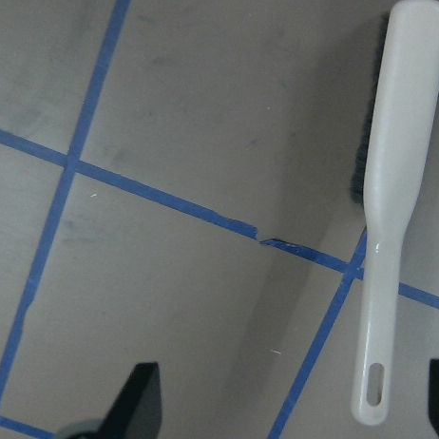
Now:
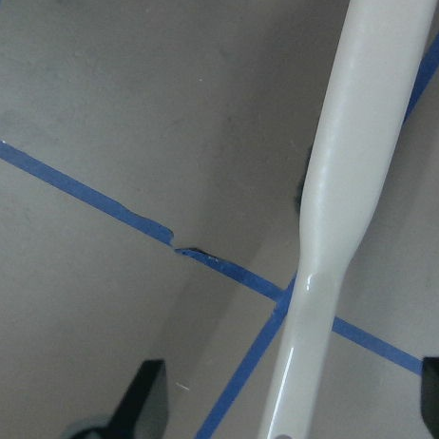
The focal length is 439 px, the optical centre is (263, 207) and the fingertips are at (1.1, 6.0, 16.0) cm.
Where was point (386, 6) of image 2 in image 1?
[413, 42]
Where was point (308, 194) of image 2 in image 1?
[368, 182]
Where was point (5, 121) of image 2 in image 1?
[119, 158]
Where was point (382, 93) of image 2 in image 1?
[416, 104]
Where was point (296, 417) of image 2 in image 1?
[383, 348]
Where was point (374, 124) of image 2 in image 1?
[413, 127]
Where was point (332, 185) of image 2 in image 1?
[386, 174]
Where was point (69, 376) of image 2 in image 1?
[185, 355]
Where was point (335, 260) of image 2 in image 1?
[396, 229]
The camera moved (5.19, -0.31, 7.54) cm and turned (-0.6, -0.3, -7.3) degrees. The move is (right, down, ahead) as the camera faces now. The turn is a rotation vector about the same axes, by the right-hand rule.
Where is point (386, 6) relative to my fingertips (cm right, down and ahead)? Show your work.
Same point in image 1: (413, 42)
Lens distortion: small
Corrected for the turn = (413, 42) rotated by (0.6, 0.3, 7.3) degrees = (436, 57)
Parallax in y = 57 - 6 = 51 px
Pixels from centre = 57 - 207 = -150 px
Depth = (focal length · move down - pixels from centre · move ahead) / parallax = (439 · (-0.31) - (-150) · 7.54) / 51 = (-136.09 - (-1131)) / 51 = 994.91 / 51 = 19.5 cm
Right of the camera = (x - centre x) · depth / focal length = (386 - 263) · 19.5 / 439 = 5.5 cm
Down from the camera = (y - centre y) · depth / focal length = (6 - 207) · 19.5 / 439 = -8.9 cm
From the fingertips = (right, down, depth) - fingertips = (5.5, -8.9, 19.5) - (1.1, 6.0, 16.0) = (4.4, -14.9, 3.5) cm
Between the fingers? no
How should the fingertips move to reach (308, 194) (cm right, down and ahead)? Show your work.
Same point in image 1: (368, 182)
Lens distortion: small
Corrected for the turn = (368, 182) rotated by (0.6, 0.3, 7.3) degrees = (373, 191)
Parallax in x = 373 - 308 = 65 px
Pixels from centre = 373 - 263 = 110 px
Depth = (focal length · move right - pixels from centre · move ahead) / parallax = (439 · 5.19 - 110 · 7.54) / 65 = (2278.41 - 829.4) / 65 = 1449.01 / 65 = 22.3 cm
Right of the camera = (x - centre x) · depth / focal length = (308 - 263) · 22.3 / 439 = 2.3 cm
Down from the camera = (y - centre y) · depth / focal length = (194 - 207) · 22.3 / 439 = -0.7 cm
From the fingertips = (right, down, depth) - fingertips = (2.3, -0.7, 22.3) - (1.1, 6.0, 16.0) = (1.2, -6.7, 6.3) cm
Between the fingers? no
